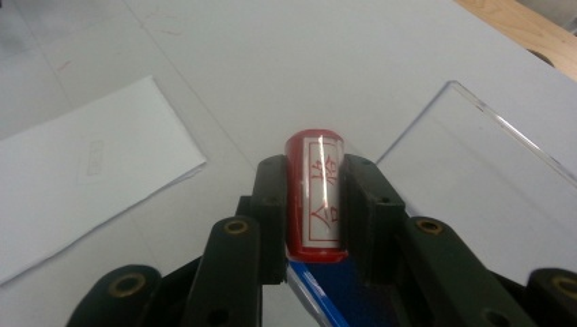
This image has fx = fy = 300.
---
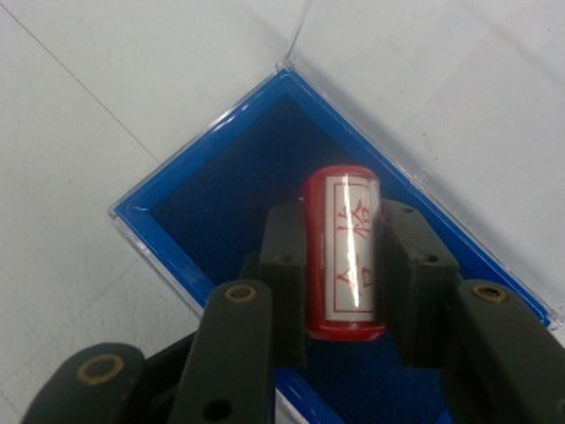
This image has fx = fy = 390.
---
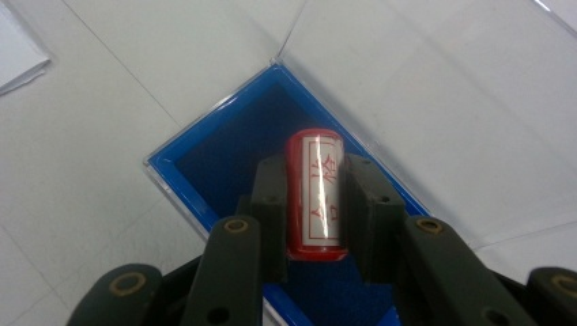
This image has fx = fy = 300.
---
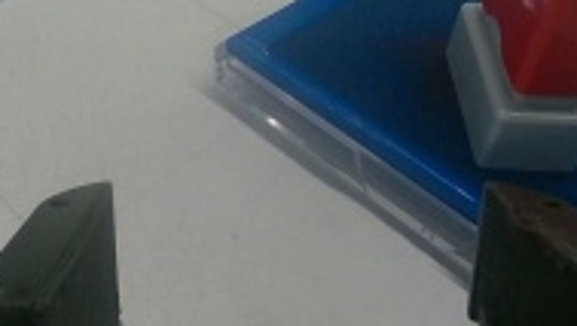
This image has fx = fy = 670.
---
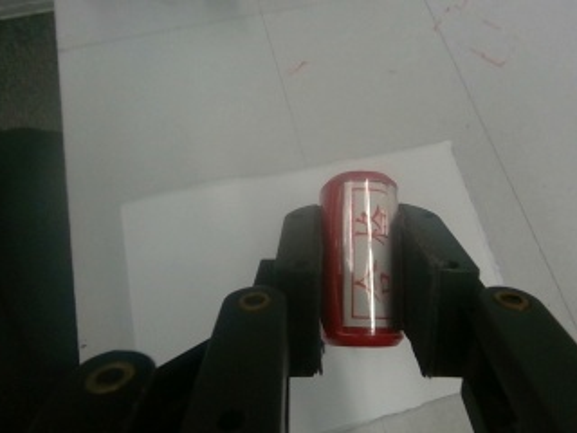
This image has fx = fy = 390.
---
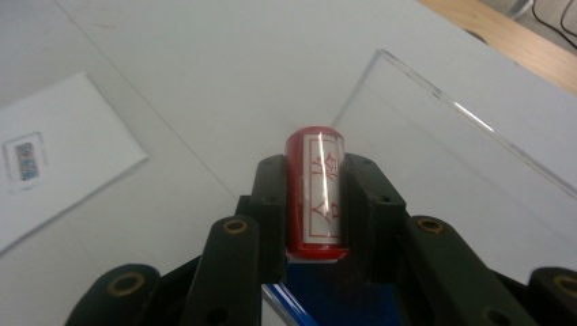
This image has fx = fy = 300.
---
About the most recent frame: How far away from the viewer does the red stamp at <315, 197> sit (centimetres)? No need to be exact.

about 9 cm

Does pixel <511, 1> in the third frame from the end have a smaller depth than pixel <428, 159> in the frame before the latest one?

yes

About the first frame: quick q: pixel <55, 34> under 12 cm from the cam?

no

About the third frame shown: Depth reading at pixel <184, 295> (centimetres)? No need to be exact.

about 7 cm

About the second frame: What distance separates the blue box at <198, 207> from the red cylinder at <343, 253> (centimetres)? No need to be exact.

about 6 cm

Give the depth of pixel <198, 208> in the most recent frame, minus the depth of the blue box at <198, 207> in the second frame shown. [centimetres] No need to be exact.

7 cm

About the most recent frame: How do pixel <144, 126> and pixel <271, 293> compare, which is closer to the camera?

pixel <271, 293>

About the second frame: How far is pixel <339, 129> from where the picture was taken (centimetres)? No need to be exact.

about 14 cm

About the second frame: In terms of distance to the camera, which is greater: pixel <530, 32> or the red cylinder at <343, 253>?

pixel <530, 32>

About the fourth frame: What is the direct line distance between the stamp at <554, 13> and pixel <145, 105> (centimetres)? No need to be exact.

about 11 cm

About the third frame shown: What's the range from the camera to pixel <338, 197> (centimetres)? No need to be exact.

about 9 cm

